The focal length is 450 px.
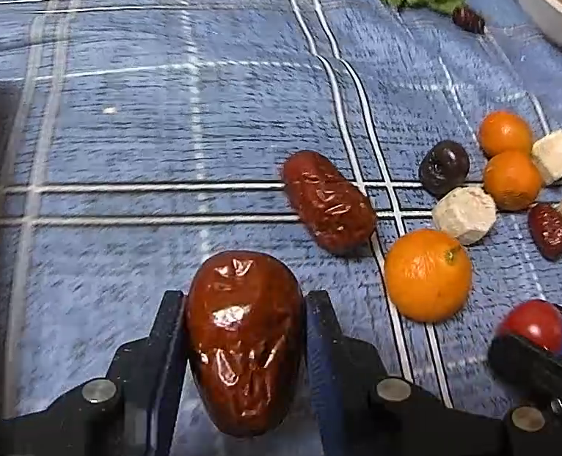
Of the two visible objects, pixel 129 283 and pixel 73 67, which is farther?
pixel 73 67

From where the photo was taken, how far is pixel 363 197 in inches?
6.76

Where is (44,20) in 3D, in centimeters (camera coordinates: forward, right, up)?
(21.6, -13.7, 11.9)

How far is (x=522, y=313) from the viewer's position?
6.24 inches

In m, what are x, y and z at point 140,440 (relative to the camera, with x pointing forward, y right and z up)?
(0.071, -0.024, -0.038)

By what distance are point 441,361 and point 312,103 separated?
136mm

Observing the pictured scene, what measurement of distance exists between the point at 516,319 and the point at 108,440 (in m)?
0.151

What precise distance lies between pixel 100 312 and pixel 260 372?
0.073 metres

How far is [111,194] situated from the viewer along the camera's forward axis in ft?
0.563

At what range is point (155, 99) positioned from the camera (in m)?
0.202

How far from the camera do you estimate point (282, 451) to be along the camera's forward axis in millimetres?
137

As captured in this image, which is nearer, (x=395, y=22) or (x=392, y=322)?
(x=392, y=322)

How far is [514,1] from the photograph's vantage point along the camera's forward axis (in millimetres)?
349

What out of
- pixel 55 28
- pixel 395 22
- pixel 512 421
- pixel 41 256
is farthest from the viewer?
pixel 395 22

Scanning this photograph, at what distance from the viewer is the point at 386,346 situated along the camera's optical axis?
16.5 centimetres

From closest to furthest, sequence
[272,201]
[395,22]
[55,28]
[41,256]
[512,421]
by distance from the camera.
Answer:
[512,421]
[41,256]
[272,201]
[55,28]
[395,22]

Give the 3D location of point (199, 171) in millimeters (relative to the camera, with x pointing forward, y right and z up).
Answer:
(187, -34, 23)

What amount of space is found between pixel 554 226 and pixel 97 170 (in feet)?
0.706

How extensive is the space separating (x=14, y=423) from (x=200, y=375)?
0.156ft

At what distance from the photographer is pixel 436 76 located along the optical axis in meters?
0.253

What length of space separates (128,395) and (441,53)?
285mm

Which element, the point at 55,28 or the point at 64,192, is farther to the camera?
the point at 55,28

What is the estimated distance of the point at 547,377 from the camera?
13.2 cm
